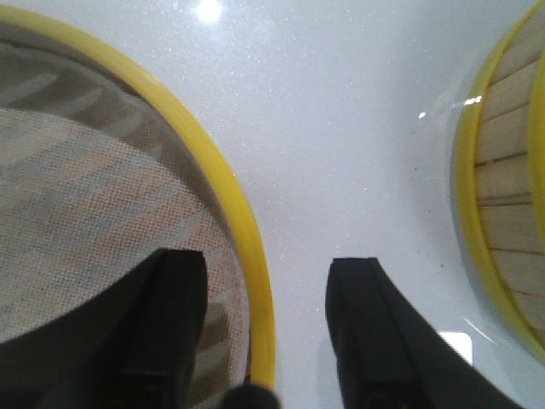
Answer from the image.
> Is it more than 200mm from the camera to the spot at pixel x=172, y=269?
no
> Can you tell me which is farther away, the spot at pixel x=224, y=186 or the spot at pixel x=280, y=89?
spot at pixel x=280, y=89
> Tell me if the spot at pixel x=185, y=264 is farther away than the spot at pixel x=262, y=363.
no
